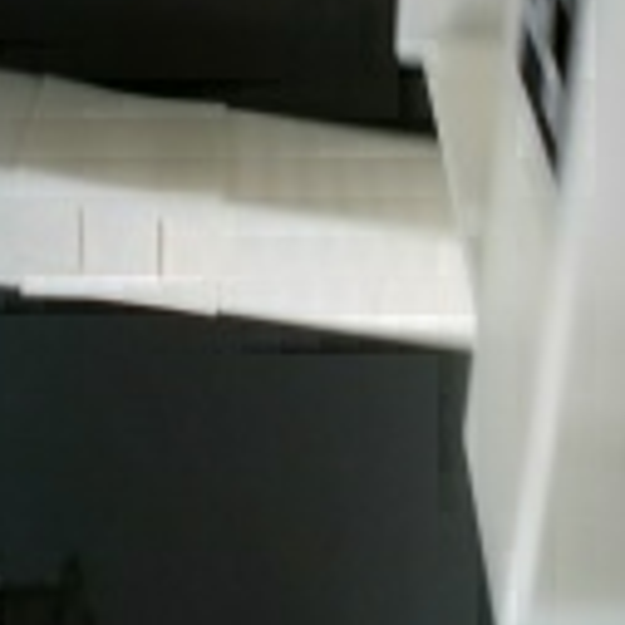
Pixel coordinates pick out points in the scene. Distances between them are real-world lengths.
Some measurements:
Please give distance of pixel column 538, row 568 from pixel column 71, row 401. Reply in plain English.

The Euclidean distance from pixel column 538, row 568 to pixel column 71, row 401 measures 17.8 cm.

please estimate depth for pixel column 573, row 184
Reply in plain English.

Along the camera's viewing axis, pixel column 573, row 184 is 10.1 cm out.

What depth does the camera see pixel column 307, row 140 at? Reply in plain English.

The range from the camera to pixel column 307, row 140 is 22.8 cm.

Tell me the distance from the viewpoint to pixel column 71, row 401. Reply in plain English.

The estimated depth of pixel column 71, row 401 from the camera is 26.3 cm.

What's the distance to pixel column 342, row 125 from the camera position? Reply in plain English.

In camera coordinates, pixel column 342, row 125 has a depth of 23.4 cm.

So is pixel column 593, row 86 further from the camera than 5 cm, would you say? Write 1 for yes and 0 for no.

1

